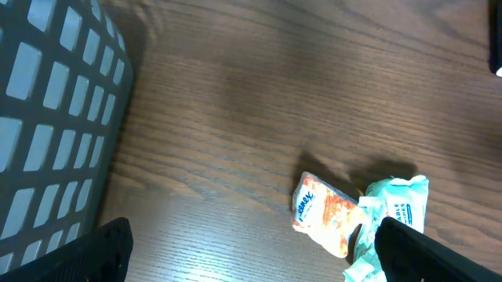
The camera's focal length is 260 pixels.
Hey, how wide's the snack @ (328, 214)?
58 millimetres
